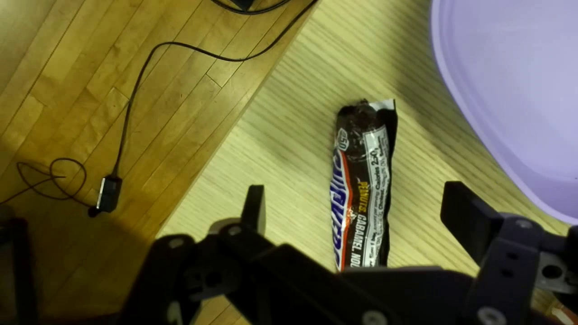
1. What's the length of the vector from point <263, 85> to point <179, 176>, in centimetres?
87 cm
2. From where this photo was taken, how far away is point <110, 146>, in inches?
38 in
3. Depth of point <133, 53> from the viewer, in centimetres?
89 cm
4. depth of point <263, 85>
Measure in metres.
0.19 m
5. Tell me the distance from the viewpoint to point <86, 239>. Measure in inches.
42 in
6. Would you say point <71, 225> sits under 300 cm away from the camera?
yes
